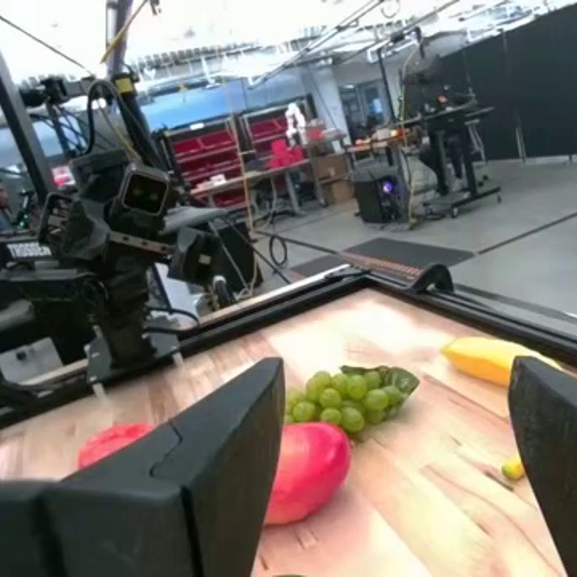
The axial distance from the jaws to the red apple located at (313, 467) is 0.19 meters.
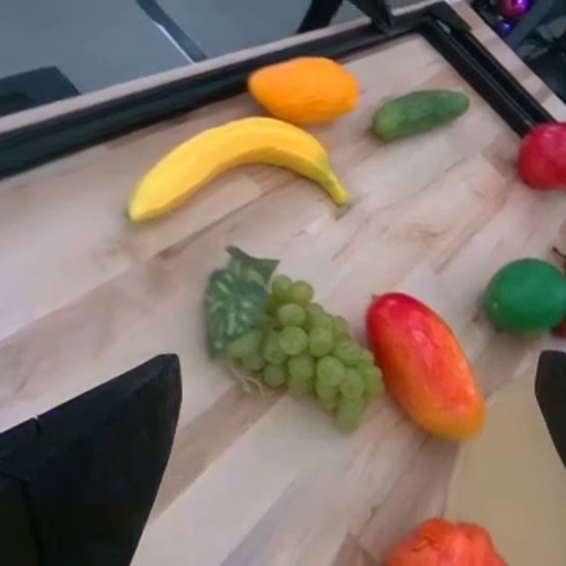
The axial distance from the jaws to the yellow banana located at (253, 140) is 0.33 meters.
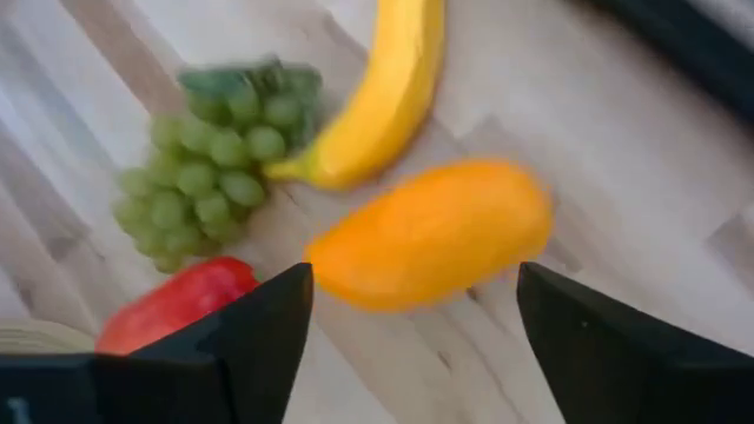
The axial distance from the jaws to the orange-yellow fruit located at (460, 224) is 0.05 meters.
